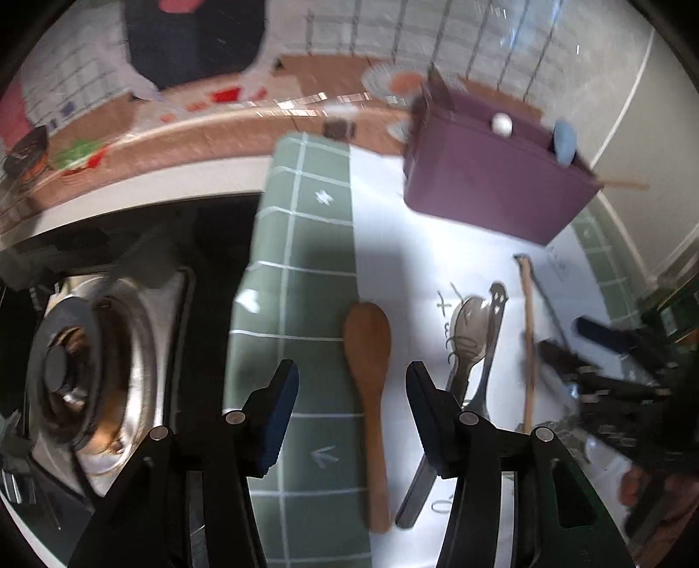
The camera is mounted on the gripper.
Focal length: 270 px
Prompt: Can you tell me whether pixel x=192, y=332 or the wooden ledge at x=174, y=135 is closer to the camera?
Response: pixel x=192, y=332

Prompt: Camera-to-dark slotted utensil at x=495, y=315 range? [centimetres]
Response: 19.2 cm

Prompt: I'd like the distance from the camera to the purple bin at x=489, y=183. [centimetres]
Response: 19.0 cm

Prompt: Estimate depth: the metal spoon at x=469, y=331. [centimetres]
Response: 18.2 cm

Prompt: Tell which is farther away: the wooden-handled utensil at x=529, y=344 or the wooden spoon at x=368, y=385.
Response: the wooden-handled utensil

Prompt: In terms of distance to the camera, which is greater: the green mat at x=306, y=245 or pixel x=355, y=476?
Response: the green mat at x=306, y=245

Prompt: Is pixel x=501, y=177 or pixel x=157, y=146 the nearer one?
Response: pixel x=501, y=177

Prompt: Tell me the distance from the viewpoint to pixel x=452, y=265. [centimetres]
Response: 21.0 cm

